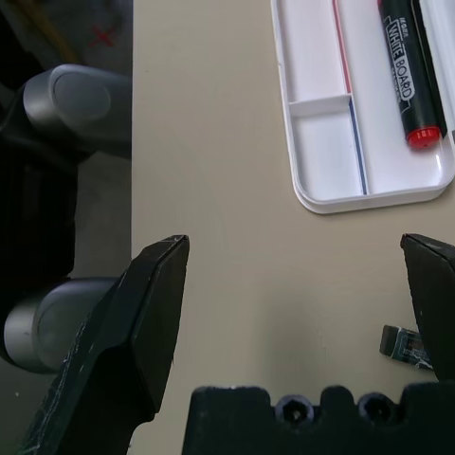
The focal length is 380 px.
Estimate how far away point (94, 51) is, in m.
1.22
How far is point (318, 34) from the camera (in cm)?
22.8
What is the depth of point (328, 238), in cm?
20.6
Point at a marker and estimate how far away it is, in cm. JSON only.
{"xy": [411, 84], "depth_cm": 20.3}
